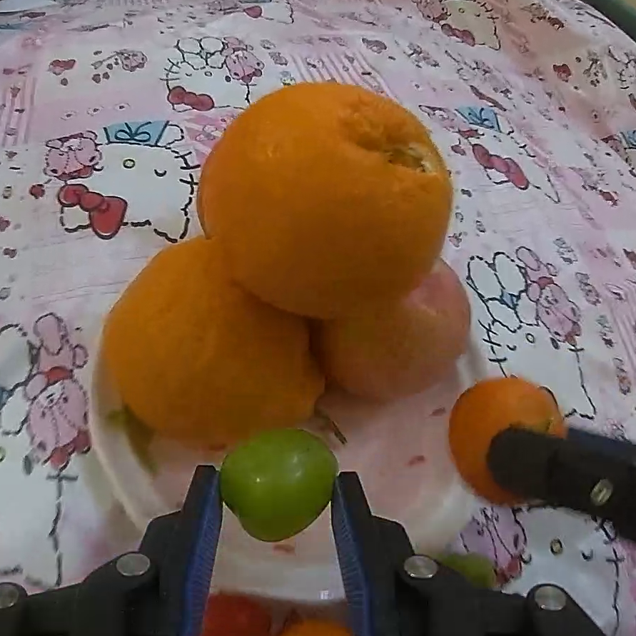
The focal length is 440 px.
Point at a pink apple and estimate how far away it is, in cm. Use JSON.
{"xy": [401, 342], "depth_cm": 17.3}
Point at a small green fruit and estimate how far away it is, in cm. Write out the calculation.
Pixel: (278, 482)
Edge pixels: (234, 515), (327, 444)
Span in the image = √((327 - 234)² + (515 - 444)²) = 117 px
Actual span ≈ 3.2 cm
Distance from the camera = focal length × actual span / span in the image = 440 × 3.2 / 117 = 12.0 cm
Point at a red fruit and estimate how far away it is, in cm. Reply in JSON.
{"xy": [233, 624], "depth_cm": 15.1}
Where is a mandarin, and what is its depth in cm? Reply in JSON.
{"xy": [494, 417], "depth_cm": 12.5}
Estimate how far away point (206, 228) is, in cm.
14.0
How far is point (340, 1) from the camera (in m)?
0.471
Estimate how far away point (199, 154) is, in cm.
28.3
